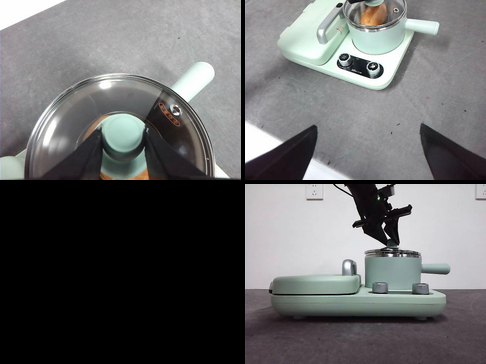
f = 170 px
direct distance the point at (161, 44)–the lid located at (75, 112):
290 mm
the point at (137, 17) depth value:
434 mm
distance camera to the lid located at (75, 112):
177 mm
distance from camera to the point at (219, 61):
377 mm
